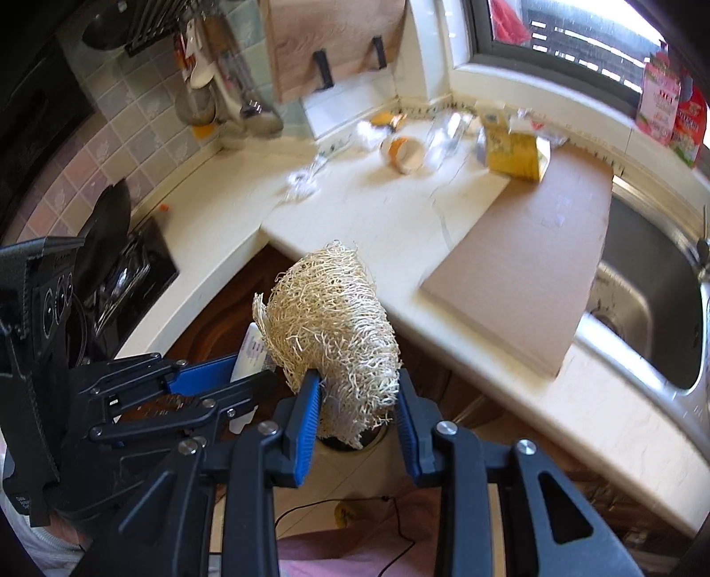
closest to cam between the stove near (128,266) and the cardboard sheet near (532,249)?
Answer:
The cardboard sheet.
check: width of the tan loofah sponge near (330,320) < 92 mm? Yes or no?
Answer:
Yes.
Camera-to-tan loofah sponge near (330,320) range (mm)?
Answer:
114 mm.
